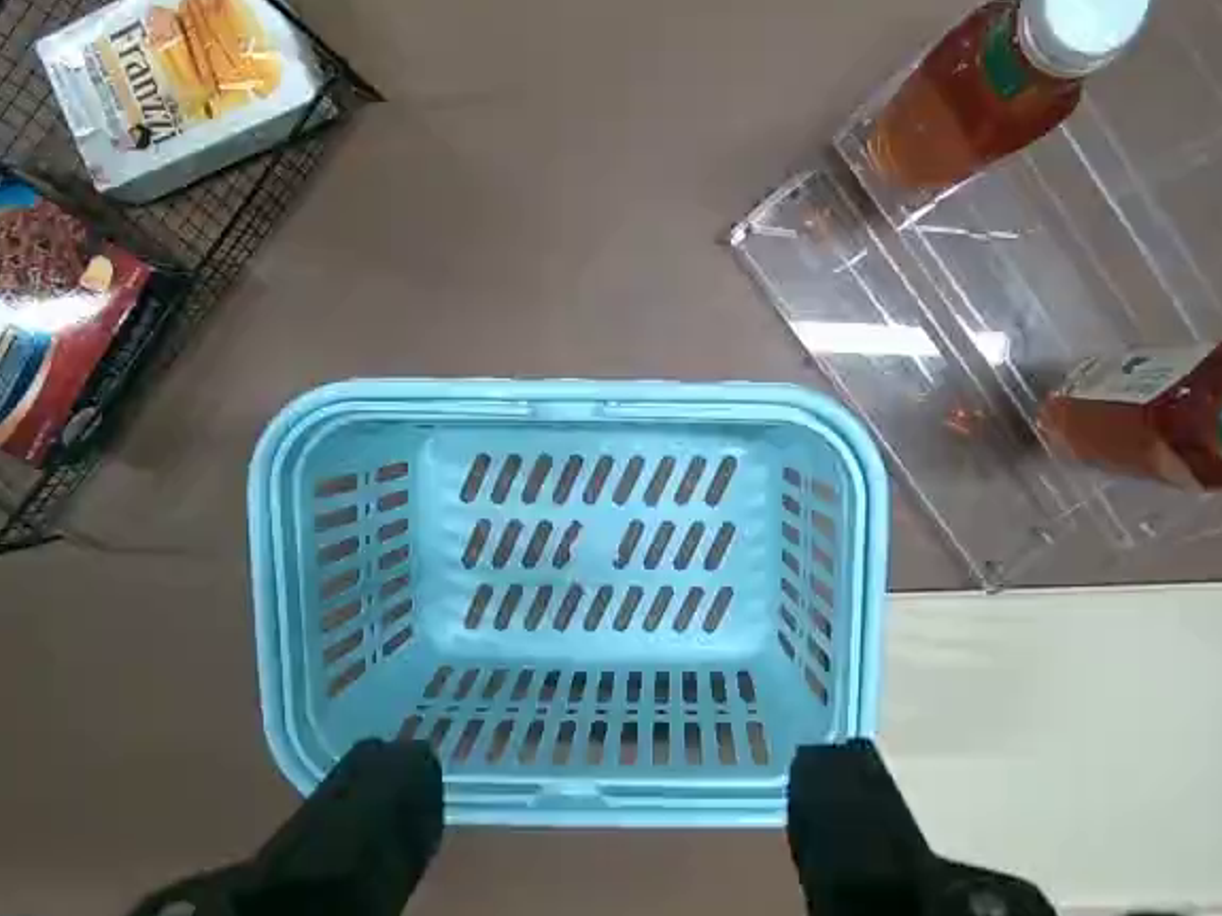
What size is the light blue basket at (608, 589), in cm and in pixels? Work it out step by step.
True size ~ 31.9 cm
Edge pixels: (256, 599), (881, 605)
Apparent size = sqrt((881 - 256)**2 + (605 - 599)**2) = 625 px
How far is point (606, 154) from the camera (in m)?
0.559
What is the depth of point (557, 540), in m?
0.593
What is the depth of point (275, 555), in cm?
41.6
